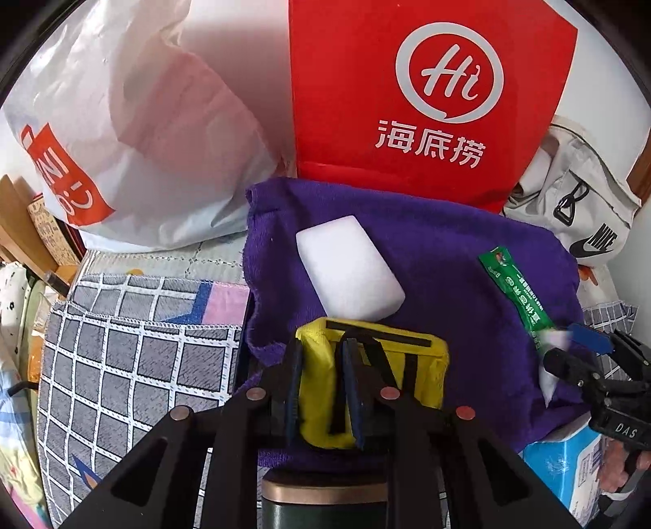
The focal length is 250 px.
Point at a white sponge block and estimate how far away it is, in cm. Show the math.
Position in the image: (350, 269)
Opposite edges: (313, 288), (381, 256)
Apparent span = √((381 − 313)² + (288 − 256)²) = 75 px
True span ≈ 5.2 cm
Depth = focal length × true span ÷ apparent span = 250 × 5.2 ÷ 75 = 17.3 cm
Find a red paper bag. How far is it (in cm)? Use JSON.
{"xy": [427, 94], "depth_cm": 12.8}
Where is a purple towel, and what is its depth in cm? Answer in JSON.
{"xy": [440, 261], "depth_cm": 21.1}
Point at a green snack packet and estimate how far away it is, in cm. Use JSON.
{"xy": [514, 287], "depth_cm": 19.6}
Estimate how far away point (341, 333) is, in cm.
13.3
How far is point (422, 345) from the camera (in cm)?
14.5
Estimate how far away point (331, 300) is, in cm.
15.8
